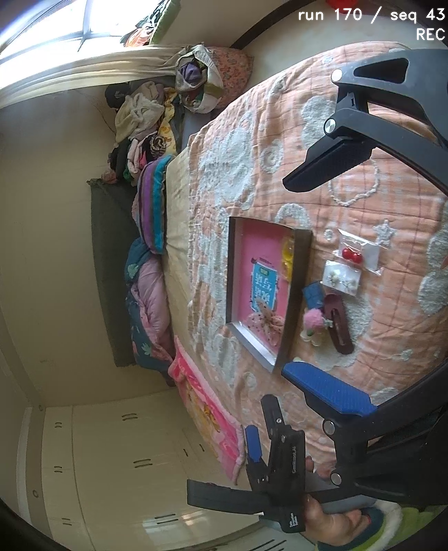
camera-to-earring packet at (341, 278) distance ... 0.3 m
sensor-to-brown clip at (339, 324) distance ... 0.3 m
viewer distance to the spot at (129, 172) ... 1.5 m
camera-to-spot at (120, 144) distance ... 1.5 m
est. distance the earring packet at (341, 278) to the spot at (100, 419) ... 3.3 m
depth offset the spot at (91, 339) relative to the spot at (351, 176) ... 1.9 m
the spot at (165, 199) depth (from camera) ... 1.2 m
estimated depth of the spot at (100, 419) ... 2.0 m
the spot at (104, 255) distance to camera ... 1.9 m
